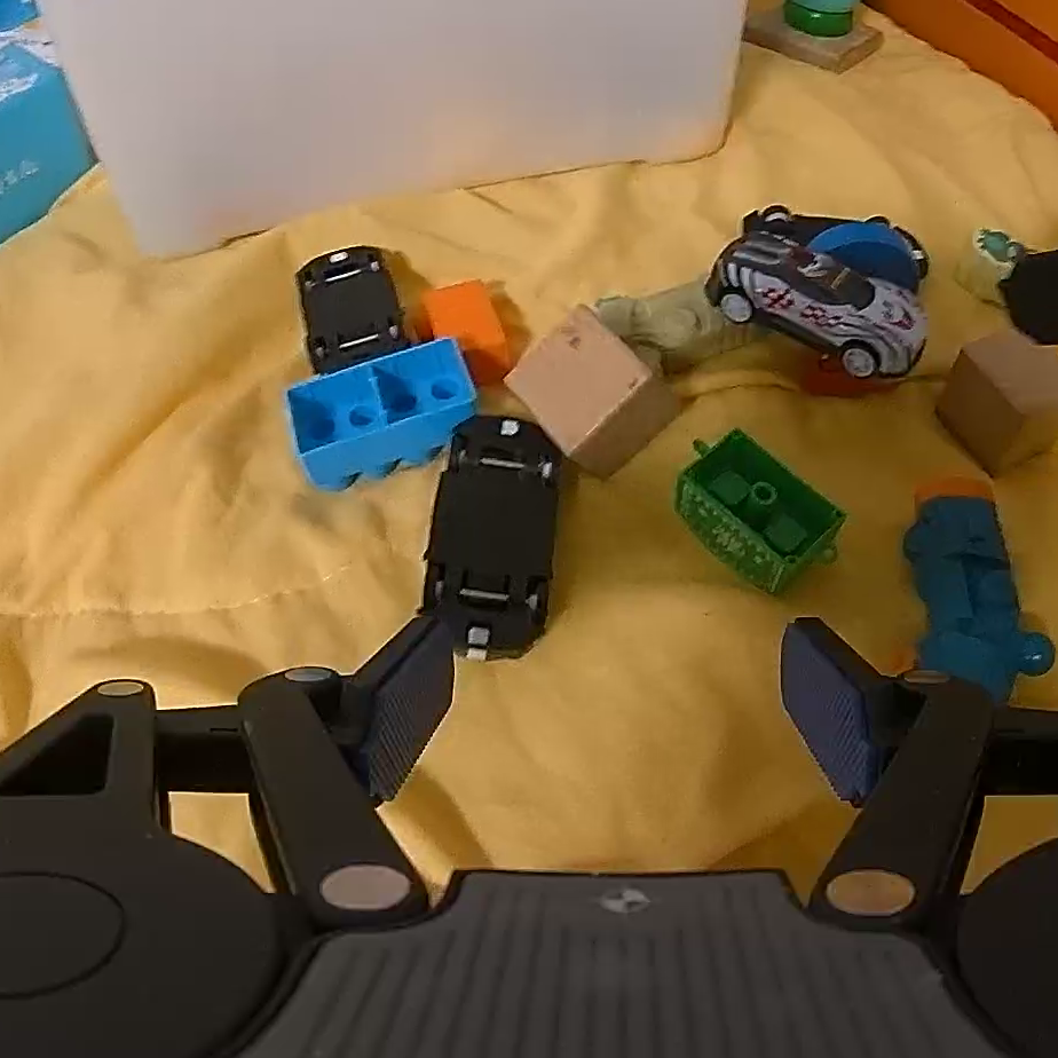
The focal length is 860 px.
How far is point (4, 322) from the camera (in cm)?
25.7
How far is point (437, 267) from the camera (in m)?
0.28
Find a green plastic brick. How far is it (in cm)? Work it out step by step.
Pixel: (740, 499)
Edge pixels: (691, 464), (814, 561)
Span in the image = sqrt((814 - 691)**2 + (561 - 464)**2) = 157 px
Physical span ~ 3.8 cm
Distance from the camera = focal length * physical span / span in the image = 860 * 3.8 / 157 = 20.8 cm
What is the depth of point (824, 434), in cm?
24.1
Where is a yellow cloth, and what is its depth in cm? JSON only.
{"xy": [8, 484], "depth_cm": 21.1}
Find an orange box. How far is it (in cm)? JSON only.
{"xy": [459, 308], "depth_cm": 25.4}
